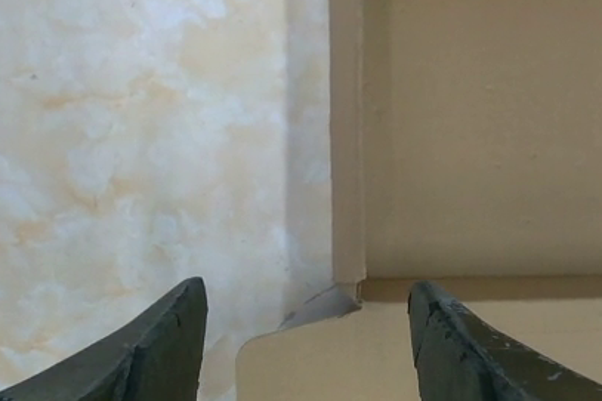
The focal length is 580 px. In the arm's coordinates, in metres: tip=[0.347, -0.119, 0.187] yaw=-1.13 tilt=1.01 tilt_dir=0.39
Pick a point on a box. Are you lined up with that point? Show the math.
Box: pixel (555, 80)
Spot straight below the gripper: (292, 300)
Error right in the picture ~ 0.157 m
Error up in the picture ~ 0.131 m
Picture right, in the arm's axes = (cos(yaw), sin(yaw)) = (cos(-1.13), sin(-1.13)) = (0.427, -0.904)
Picture up, in the arm's axes = (-sin(yaw), cos(yaw)) = (0.904, 0.427)
Move = error right * picture right + error up * picture up = 0.157 * (0.427, -0.904) + 0.131 * (0.904, 0.427) = (0.185, -0.086) m
New position = tip + move = (0.347, -0.119) + (0.185, -0.086) = (0.532, -0.205) m
Length of the move = sqrt(0.185**2 + (-0.086)**2) = 0.204 m
Lined up (within 0.02 m)? 0.204 >= 0.02, so no
